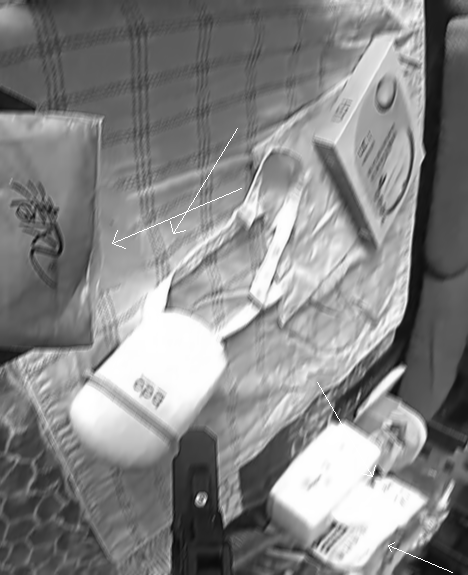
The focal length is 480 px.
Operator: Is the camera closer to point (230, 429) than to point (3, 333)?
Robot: No.
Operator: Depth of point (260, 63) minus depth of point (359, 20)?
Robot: -5.8 centimetres.
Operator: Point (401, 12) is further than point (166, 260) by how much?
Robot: 11.8 centimetres.
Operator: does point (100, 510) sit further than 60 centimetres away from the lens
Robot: No.
